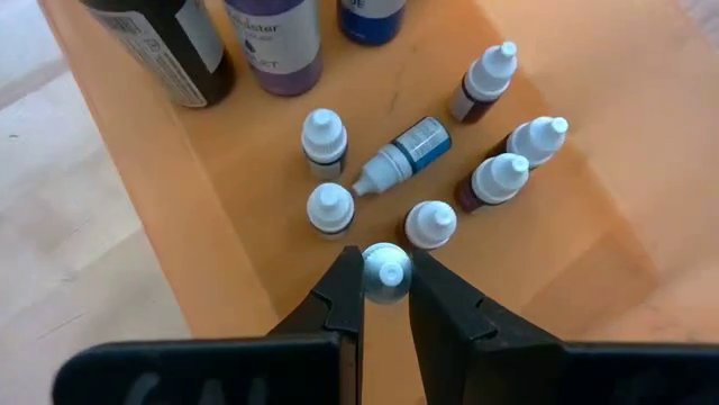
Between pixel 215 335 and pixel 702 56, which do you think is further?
pixel 702 56

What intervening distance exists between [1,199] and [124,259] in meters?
0.062

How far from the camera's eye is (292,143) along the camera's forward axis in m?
0.173

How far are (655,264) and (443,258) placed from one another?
4.16 inches

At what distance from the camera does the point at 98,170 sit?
16.6 cm

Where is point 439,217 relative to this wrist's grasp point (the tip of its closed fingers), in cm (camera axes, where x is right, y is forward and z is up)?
(1.6, 1.5, 1.5)

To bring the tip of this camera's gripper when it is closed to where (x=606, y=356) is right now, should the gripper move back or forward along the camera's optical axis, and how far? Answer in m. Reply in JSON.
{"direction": "back", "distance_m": 0.074}

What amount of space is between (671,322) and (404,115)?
160 millimetres

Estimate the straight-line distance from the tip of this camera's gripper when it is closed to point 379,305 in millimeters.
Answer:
59

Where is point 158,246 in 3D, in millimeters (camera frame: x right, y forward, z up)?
(-91, 161, -18)

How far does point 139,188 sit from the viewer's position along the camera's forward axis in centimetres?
16.5

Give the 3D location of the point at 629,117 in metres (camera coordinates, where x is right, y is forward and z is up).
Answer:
(0.141, 0.190, 0.046)

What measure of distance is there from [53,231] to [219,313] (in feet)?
0.275

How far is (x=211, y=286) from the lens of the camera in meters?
0.159

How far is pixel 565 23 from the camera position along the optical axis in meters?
0.198

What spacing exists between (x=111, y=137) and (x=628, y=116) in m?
0.259

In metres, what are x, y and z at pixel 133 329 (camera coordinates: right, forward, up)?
(-0.098, 0.155, -0.053)

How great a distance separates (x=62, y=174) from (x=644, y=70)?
29.9 cm

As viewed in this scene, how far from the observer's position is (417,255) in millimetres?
101

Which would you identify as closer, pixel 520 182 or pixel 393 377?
pixel 520 182

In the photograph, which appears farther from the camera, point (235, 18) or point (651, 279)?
point (651, 279)

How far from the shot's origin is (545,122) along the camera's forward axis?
0.133 m

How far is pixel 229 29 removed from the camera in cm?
18.4

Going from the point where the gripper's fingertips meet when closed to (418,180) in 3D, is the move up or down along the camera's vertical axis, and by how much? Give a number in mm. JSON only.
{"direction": "up", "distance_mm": 31}

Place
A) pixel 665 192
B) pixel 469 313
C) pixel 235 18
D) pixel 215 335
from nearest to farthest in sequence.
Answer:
pixel 469 313 < pixel 235 18 < pixel 215 335 < pixel 665 192

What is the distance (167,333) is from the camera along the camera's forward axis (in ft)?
0.509

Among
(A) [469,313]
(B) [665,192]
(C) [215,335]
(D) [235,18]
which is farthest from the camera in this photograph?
(B) [665,192]
